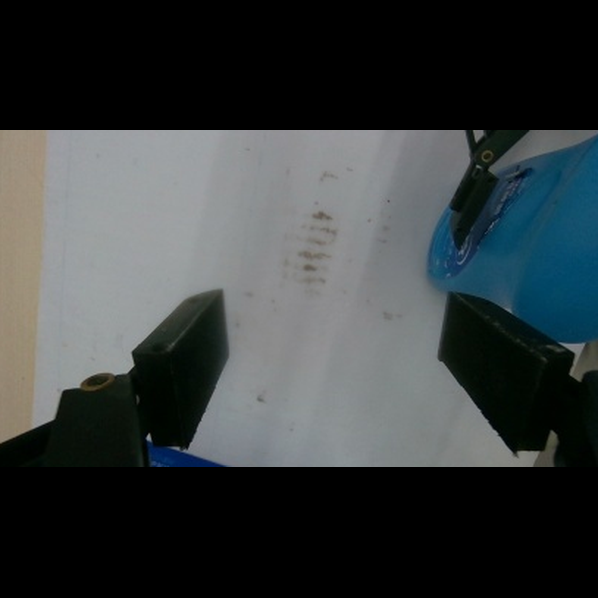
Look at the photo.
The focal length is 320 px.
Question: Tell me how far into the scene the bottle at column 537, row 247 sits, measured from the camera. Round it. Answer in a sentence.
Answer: The depth is 0.12 meters.

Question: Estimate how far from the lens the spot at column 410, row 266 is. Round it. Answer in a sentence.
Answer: I'd say 0.27 meters.

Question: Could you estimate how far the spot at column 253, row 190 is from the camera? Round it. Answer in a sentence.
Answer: The spot at column 253, row 190 sits about 0.28 meters away.

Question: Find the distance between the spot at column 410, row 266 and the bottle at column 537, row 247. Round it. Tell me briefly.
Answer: Best guess: 0.15 meters.

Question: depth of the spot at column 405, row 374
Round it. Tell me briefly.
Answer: 0.28 meters.

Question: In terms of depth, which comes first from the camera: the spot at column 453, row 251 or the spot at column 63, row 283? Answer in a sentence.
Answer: I'd say the spot at column 453, row 251.

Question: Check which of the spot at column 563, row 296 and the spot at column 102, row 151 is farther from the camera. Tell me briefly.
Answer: Probably the spot at column 102, row 151.

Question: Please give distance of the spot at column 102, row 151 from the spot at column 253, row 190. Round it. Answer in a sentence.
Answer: They're about 0.15 meters apart.

